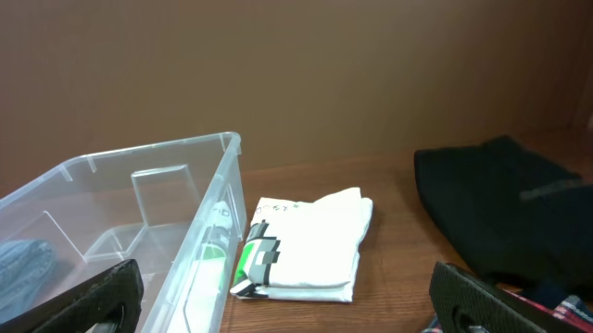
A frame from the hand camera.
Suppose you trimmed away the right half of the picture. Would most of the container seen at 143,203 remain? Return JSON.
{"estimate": "yes"}
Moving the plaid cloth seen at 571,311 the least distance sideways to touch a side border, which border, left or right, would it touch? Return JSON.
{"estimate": "right"}
